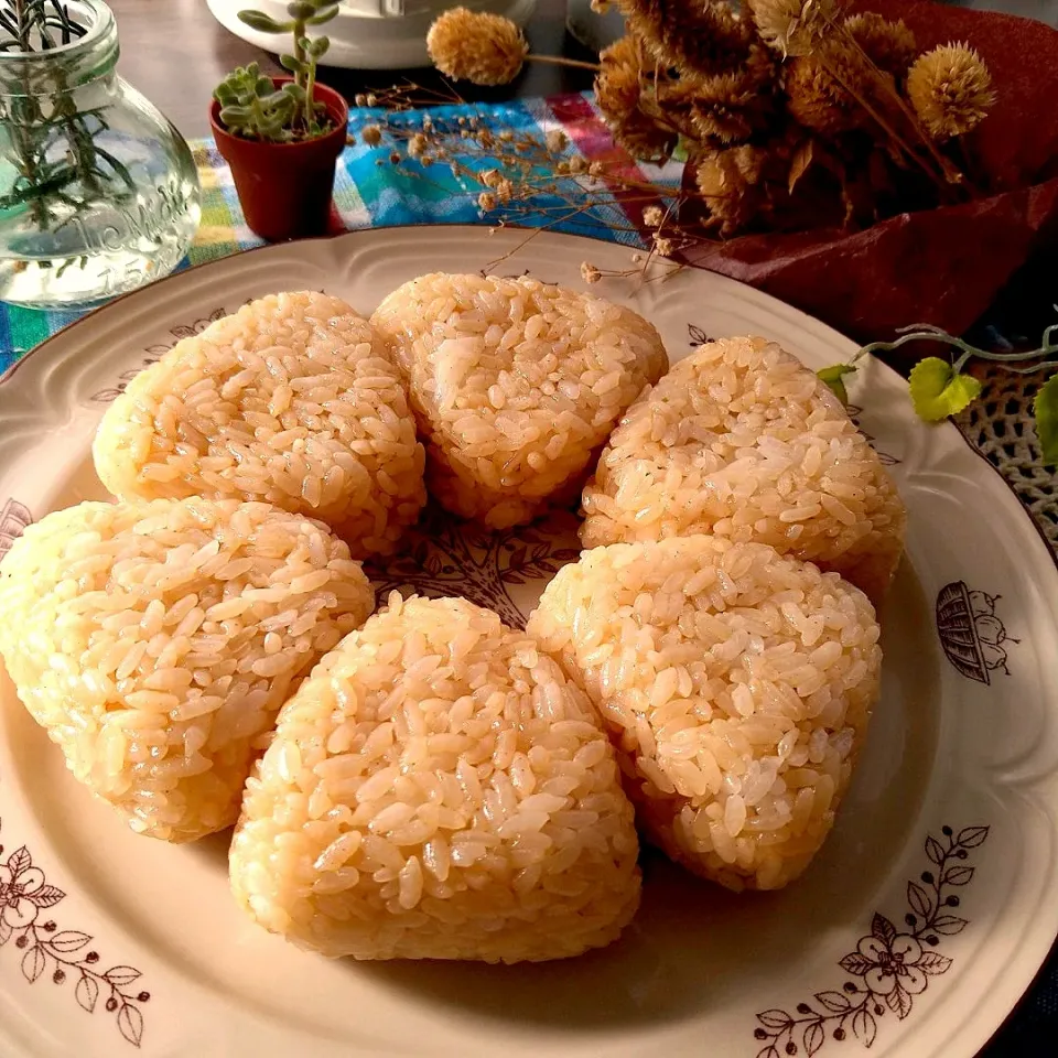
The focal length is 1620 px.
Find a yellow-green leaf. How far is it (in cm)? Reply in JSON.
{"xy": [940, 389], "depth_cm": 43.7}
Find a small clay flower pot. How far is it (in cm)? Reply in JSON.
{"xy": [284, 172], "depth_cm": 48.9}
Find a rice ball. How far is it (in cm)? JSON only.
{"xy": [439, 800], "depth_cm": 33.7}
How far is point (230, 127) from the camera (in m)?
0.487
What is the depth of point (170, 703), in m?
0.345
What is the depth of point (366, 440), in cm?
39.7
